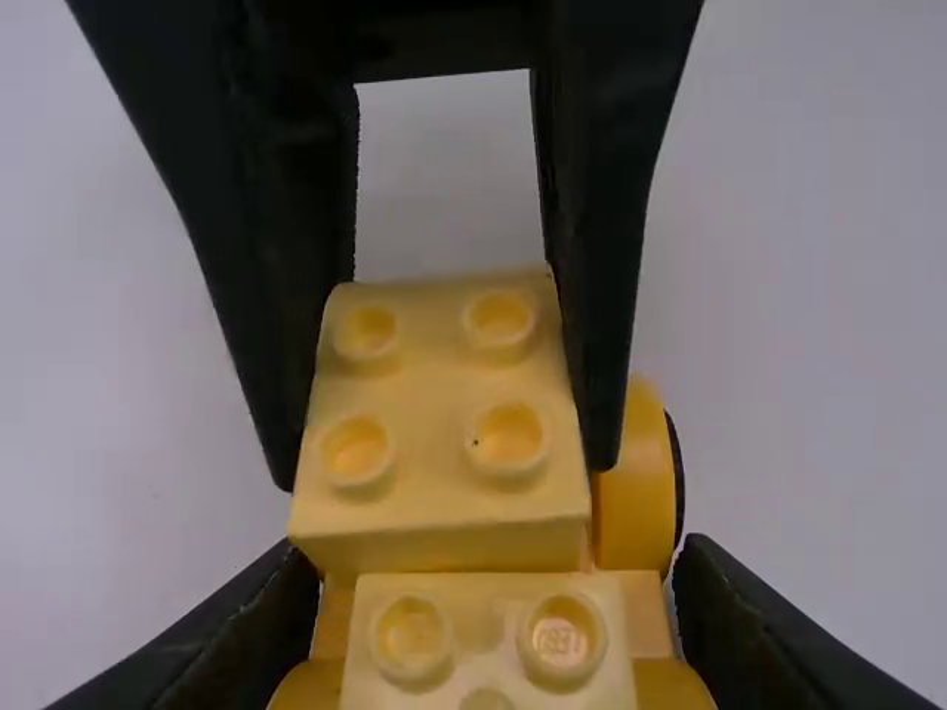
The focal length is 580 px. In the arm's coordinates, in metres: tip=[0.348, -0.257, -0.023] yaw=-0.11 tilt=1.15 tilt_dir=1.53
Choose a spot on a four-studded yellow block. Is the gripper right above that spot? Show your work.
Four-studded yellow block: at (438, 401)
Spot straight below the gripper: (489, 570)
Gap right in the image ≈ -0.001 m
Gap up in the image ≈ 0.009 m
Image right, in the arm's axes = (cos(yaw), sin(yaw)) = (cos(-0.11), sin(-0.11)) = (0.994, -0.110)
Image up, in the arm's axes = (-sin(yaw), cos(yaw)) = (0.110, 0.994)
Move = gap right · image right + gap up · image up = -0.001 · (0.994, -0.110) + 0.009 · (0.110, 0.994) = (0.000, 0.009) m
Target = tip + move = (0.348, -0.257) + (0.000, 0.009) = (0.348, -0.248) m
Distance to move = √(0.000² + 0.009²) = 0.009 m
Lined up (within 0.02 m)? 0.009 < 0.02, so yes
